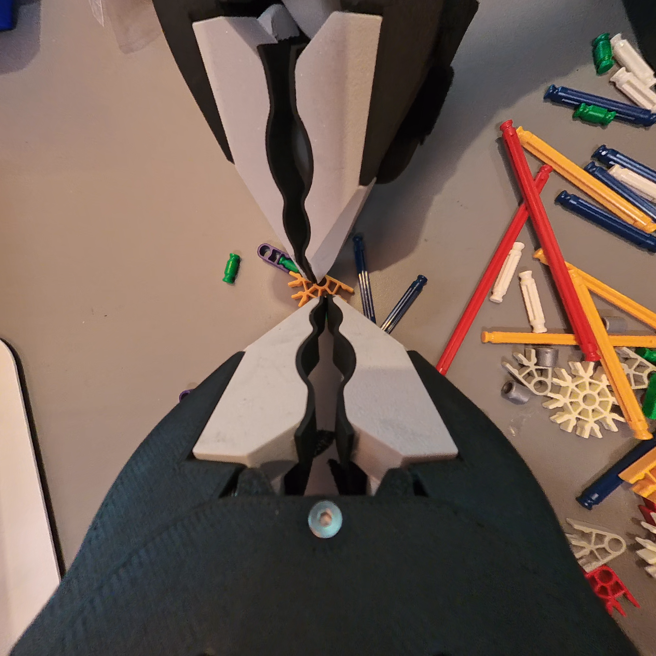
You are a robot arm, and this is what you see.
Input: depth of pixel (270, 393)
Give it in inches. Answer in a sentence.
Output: I'd estimate 3.1 inches.
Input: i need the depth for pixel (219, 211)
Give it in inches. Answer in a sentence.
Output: The camera is 6.8 inches from pixel (219, 211).
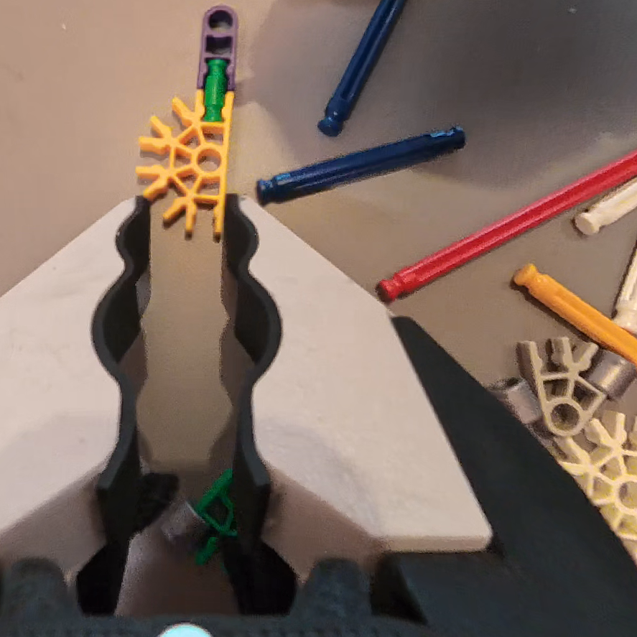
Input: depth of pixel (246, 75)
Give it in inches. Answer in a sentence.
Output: I'd estimate 6.0 inches.
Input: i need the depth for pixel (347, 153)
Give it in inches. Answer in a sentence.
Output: The camera is 6.2 inches from pixel (347, 153).
